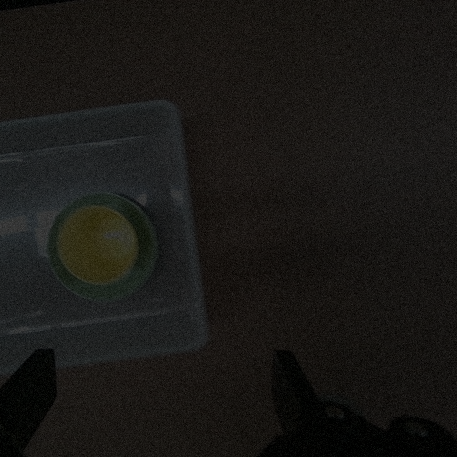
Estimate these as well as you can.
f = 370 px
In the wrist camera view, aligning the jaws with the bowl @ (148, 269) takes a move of 1.3 in to the left and 0.1 in up.
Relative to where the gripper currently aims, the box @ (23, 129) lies 6.0 in to the left and 5.7 in up.
